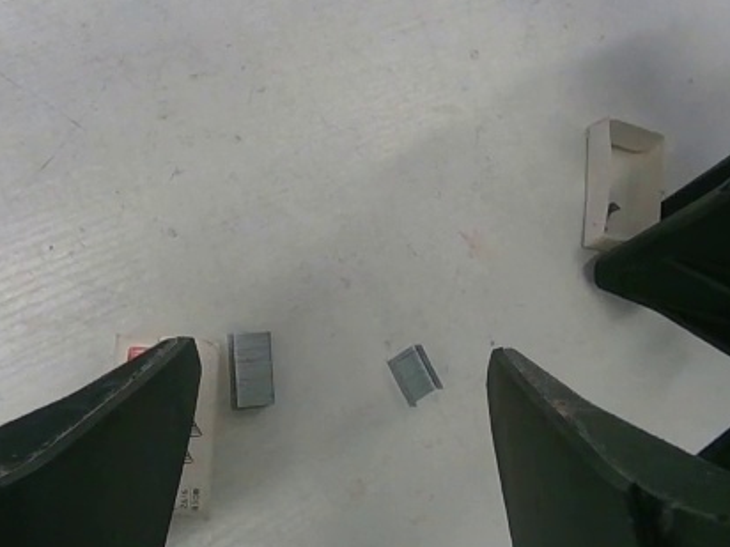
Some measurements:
For this image, determine the depth of pixel (280,25).
Options: 46.5 cm | 25.0 cm

25.0 cm

Is pixel (54,255) less than 50 cm away from where the picture was taken?
Options: Yes | No

Yes

Does pixel (342,38) or pixel (153,291) sit farther from the camera?
Options: pixel (342,38) | pixel (153,291)

pixel (342,38)

Tell me the distance between the camera and pixel (484,471).
Options: 44.9 cm | 25.7 cm

25.7 cm

